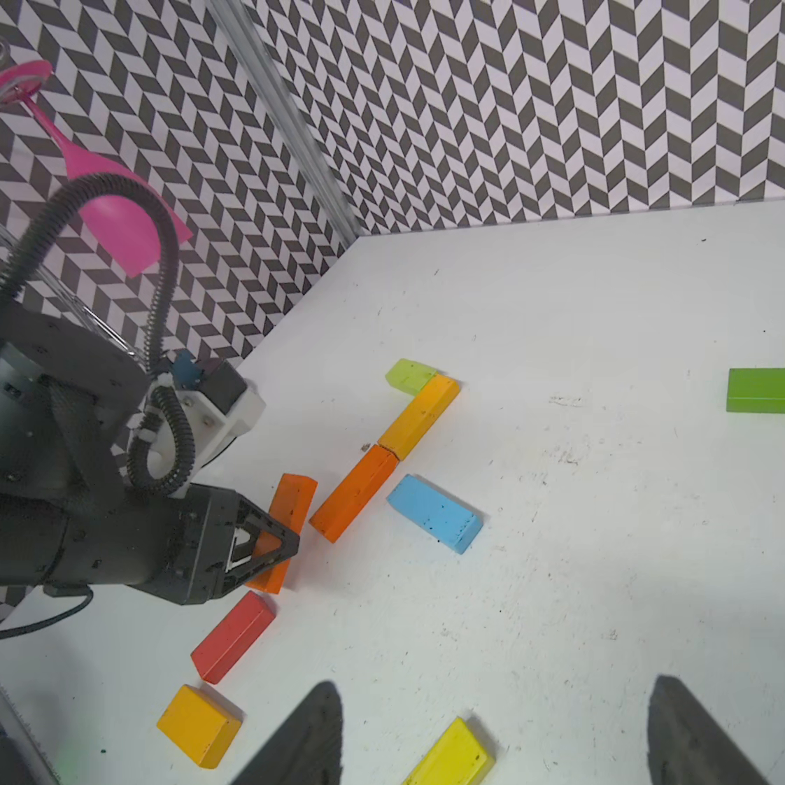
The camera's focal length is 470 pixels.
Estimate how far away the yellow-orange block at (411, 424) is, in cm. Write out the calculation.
Actual size ≈ 9.0 cm
Endpoints: (390, 451), (450, 378)
Size in pixels = √((450 − 390)² + (451 − 378)²) = 94 px
Distance from the camera = focal length × actual size / size in pixels = 470 × 9.0 / 94 = 45.0 cm
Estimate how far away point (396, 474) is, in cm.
42.2
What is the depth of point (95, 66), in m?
0.561
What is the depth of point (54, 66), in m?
0.533
